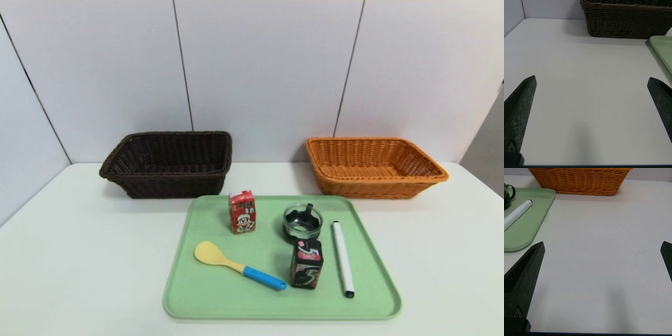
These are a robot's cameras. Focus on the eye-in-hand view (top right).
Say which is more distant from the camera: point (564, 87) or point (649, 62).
point (649, 62)
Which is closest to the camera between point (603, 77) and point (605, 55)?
point (603, 77)
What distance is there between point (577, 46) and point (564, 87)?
17.2 cm
